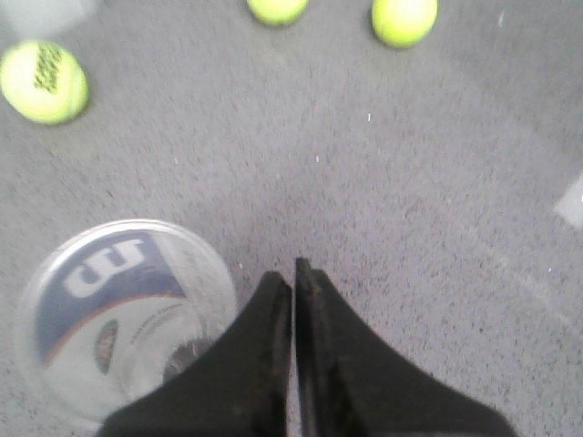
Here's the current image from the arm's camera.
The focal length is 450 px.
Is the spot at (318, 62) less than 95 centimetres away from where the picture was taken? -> Yes.
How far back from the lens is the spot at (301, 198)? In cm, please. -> Along the camera's viewing axis, the spot at (301, 198) is 42.1 centimetres out.
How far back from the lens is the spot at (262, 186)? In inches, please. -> The spot at (262, 186) has a depth from the camera of 16.7 inches.
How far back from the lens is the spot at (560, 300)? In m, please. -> From the lens, the spot at (560, 300) is about 0.390 metres away.
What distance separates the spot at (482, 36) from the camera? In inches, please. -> The distance between the lens and the spot at (482, 36) is 20.6 inches.
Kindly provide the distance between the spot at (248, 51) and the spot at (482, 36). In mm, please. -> Taking depth into account, the spot at (248, 51) and the spot at (482, 36) are 271 millimetres apart.
